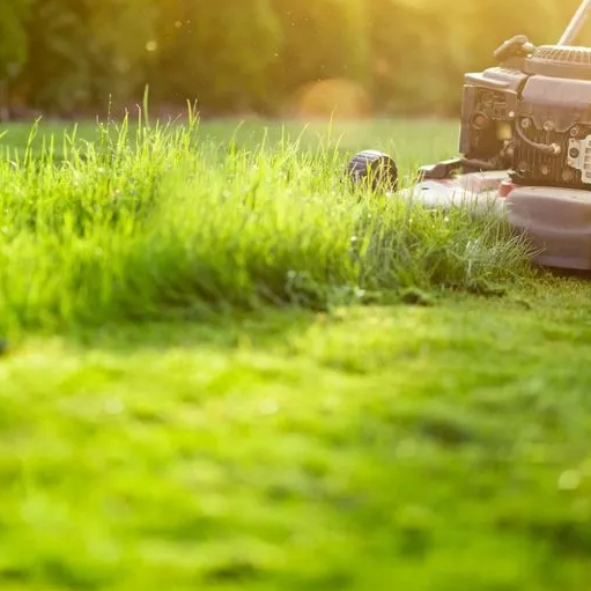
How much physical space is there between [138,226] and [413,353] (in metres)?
1.41

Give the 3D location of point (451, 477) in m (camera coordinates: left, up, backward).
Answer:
(-0.37, -0.43, -3.16)

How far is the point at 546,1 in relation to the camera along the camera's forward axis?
56.1 ft

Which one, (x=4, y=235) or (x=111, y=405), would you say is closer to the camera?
(x=111, y=405)

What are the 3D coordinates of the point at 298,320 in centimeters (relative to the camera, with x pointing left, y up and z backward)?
(-1, -9, -466)

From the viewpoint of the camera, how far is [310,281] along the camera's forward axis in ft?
16.6

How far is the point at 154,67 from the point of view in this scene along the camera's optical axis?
43.5 ft

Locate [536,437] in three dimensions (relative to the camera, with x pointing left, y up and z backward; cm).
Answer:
(-63, -37, -348)

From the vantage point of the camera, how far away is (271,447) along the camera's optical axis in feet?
10.7

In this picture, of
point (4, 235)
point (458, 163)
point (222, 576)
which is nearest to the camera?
point (222, 576)

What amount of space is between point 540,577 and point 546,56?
4998 mm

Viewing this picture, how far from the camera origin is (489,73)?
7.53 meters

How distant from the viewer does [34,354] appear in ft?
13.0

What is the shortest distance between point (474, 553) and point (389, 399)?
1.02 m

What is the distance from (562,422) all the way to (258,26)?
33.9 feet

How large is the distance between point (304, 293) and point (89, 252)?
2.73 ft

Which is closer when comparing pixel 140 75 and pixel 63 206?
pixel 63 206

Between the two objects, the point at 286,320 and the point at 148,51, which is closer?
the point at 286,320

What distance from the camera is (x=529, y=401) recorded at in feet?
12.6

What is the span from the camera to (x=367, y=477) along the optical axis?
10.1 ft

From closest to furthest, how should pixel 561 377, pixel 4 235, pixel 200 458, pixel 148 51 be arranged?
pixel 200 458 → pixel 561 377 → pixel 4 235 → pixel 148 51

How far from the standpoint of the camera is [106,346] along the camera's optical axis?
13.6 ft

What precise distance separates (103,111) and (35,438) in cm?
979
